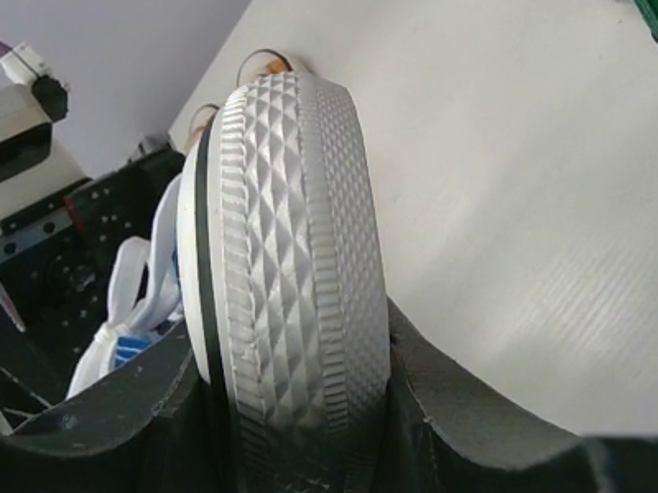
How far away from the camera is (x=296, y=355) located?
8.6 cm

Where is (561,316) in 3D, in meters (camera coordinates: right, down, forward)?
(0.128, 0.038, 0.360)

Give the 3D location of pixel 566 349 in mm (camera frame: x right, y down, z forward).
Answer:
(128, 55, 351)

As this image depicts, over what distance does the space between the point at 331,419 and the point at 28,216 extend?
0.843 ft

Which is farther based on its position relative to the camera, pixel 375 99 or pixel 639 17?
pixel 375 99

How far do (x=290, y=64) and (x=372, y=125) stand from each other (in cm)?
13.8

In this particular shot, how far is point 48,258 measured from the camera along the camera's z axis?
30.8 cm

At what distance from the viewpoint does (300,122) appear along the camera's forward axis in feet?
0.314

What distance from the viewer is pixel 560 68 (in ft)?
1.368

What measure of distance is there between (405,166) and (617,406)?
238mm

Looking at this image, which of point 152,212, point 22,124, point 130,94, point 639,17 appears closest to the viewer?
point 22,124

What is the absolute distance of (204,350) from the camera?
0.095m

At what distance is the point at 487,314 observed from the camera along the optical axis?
396 mm

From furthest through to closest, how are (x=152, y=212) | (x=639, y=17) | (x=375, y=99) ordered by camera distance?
(x=375, y=99)
(x=639, y=17)
(x=152, y=212)

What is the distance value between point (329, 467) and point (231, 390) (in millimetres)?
18

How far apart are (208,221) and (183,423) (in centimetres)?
2.8

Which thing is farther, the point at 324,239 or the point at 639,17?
the point at 639,17

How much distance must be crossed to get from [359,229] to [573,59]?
373mm

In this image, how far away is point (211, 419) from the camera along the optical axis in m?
0.083

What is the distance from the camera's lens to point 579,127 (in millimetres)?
391

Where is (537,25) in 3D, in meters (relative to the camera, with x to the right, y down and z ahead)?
(0.145, -0.155, 0.444)

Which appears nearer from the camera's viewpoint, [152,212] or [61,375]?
[61,375]

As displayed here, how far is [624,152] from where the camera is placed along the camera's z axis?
0.364 m
